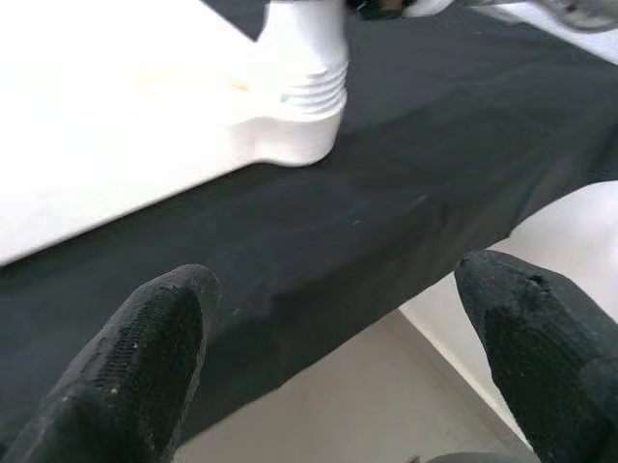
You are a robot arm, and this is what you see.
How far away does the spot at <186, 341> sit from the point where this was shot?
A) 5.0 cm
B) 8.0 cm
B

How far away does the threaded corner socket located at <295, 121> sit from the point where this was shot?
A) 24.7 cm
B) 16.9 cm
A

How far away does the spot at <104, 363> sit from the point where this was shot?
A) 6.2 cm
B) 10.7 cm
A

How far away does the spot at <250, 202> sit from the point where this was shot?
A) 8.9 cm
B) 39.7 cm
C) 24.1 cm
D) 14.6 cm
C

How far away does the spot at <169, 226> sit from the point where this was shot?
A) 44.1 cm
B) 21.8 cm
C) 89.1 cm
B

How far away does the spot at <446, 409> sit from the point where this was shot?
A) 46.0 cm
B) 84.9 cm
B

